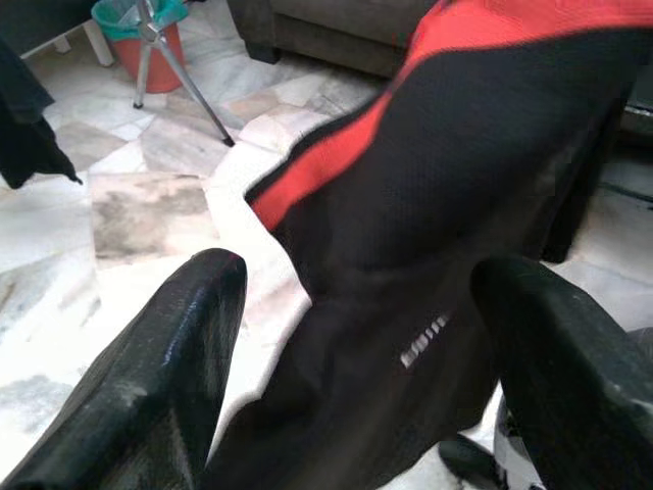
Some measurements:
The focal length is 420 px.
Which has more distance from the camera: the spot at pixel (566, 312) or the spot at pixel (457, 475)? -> The spot at pixel (457, 475).
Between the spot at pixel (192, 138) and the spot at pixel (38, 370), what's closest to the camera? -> The spot at pixel (38, 370).
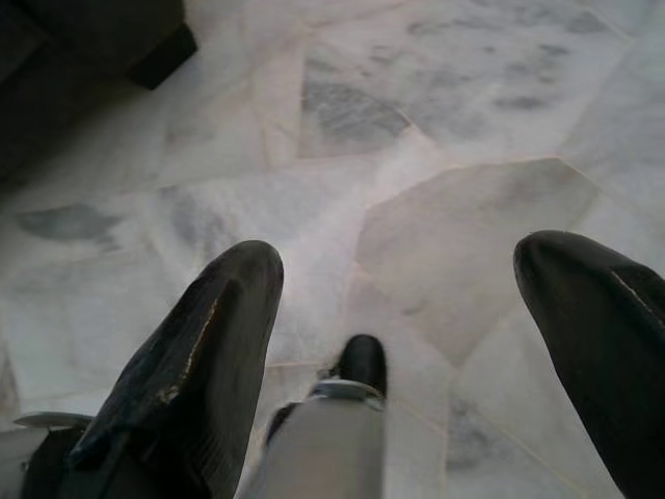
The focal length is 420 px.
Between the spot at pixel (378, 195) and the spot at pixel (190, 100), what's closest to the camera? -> The spot at pixel (378, 195).
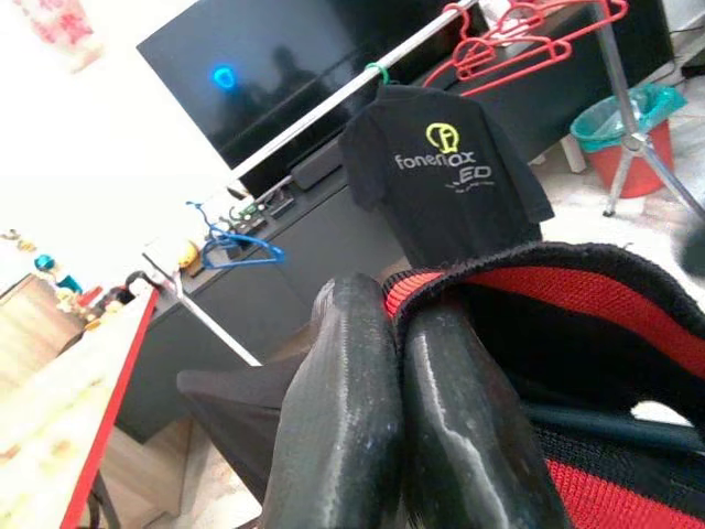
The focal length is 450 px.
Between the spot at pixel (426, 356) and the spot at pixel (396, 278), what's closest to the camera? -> The spot at pixel (426, 356).
